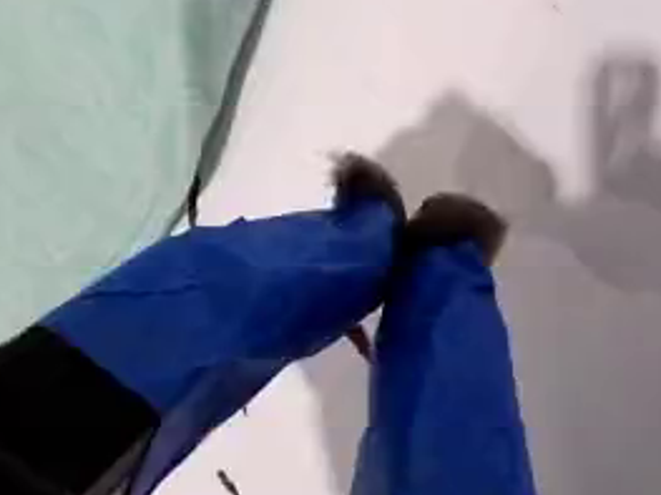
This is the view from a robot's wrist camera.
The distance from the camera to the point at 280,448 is 0.22m.
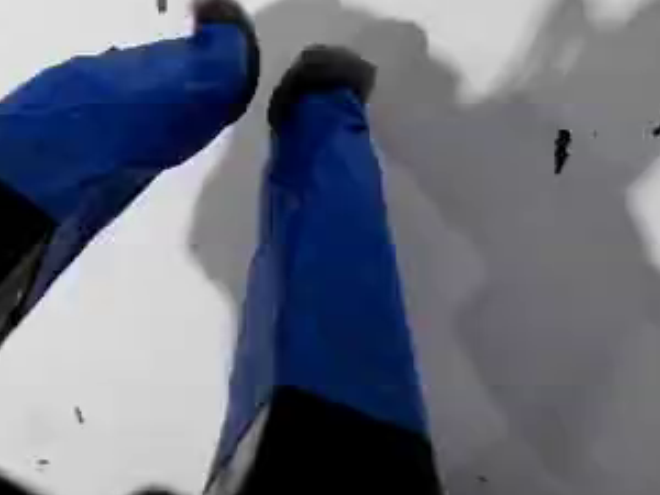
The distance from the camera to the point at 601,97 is 0.16m.
